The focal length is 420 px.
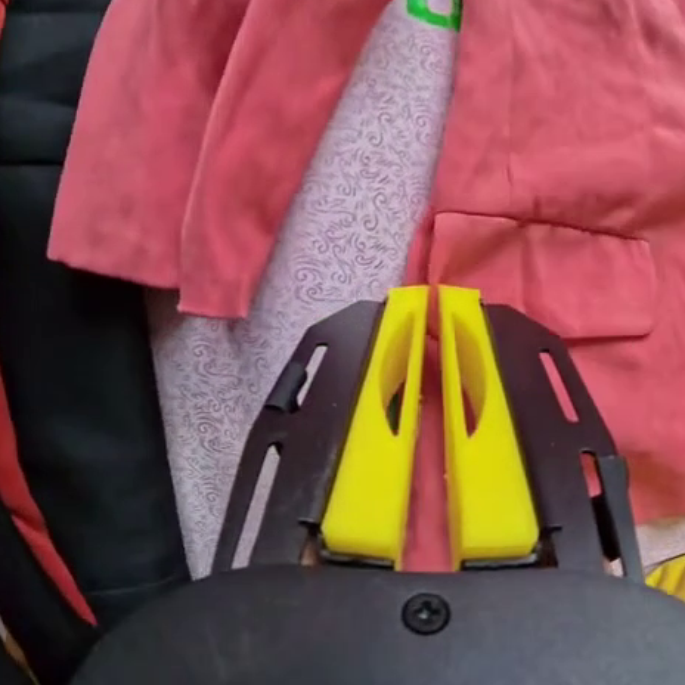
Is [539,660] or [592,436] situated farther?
[592,436]

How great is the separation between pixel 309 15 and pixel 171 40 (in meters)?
0.06

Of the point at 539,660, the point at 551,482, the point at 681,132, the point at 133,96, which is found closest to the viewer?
the point at 539,660

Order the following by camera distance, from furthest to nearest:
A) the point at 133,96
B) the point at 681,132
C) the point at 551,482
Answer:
the point at 681,132 → the point at 133,96 → the point at 551,482

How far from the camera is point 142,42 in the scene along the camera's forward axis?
131 millimetres

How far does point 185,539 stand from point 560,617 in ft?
0.73

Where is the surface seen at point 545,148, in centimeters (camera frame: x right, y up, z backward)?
(10.5, 10.1, -18.3)

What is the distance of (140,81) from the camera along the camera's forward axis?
0.448 ft

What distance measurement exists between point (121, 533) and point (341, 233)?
183mm

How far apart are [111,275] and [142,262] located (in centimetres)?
1.3

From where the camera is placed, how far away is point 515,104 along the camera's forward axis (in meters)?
0.18

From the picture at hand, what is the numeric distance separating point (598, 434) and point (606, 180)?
0.587 ft

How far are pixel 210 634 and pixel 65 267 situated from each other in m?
0.16

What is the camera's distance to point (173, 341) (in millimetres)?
198

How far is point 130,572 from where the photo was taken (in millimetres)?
189

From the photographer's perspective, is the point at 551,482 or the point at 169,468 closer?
the point at 551,482

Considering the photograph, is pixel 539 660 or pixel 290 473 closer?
pixel 539 660

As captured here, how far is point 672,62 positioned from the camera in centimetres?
18.5

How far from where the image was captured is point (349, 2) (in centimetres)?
13.8

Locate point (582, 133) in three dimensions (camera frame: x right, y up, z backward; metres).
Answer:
(0.131, 0.115, -0.185)

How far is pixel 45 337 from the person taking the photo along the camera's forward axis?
157 mm

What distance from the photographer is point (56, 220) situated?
13.4 centimetres

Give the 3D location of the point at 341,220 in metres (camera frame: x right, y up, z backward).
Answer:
(-0.001, 0.054, -0.180)
